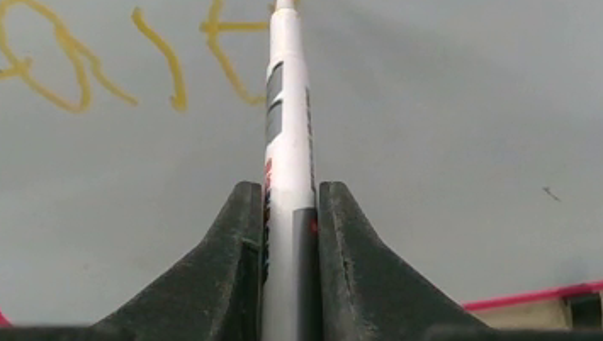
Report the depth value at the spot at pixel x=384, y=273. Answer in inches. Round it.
approximately 4 in
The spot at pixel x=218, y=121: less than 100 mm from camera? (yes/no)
no
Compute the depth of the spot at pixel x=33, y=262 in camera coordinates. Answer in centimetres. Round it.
approximately 29 cm
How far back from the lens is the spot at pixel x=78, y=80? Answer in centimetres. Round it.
approximately 23 cm
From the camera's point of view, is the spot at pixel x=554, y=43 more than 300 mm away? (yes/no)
no
